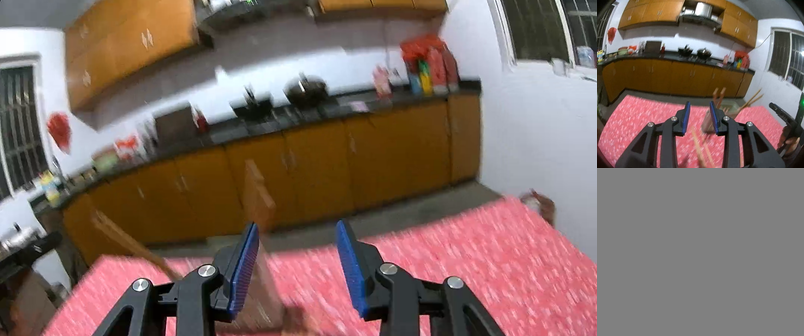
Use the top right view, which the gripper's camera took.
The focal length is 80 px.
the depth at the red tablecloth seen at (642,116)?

29.2 cm.

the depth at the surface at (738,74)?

160.3 cm.

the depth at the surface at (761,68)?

146.0 cm.

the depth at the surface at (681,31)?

148.3 cm.

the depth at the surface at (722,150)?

23.5 cm.

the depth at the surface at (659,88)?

137.6 cm.

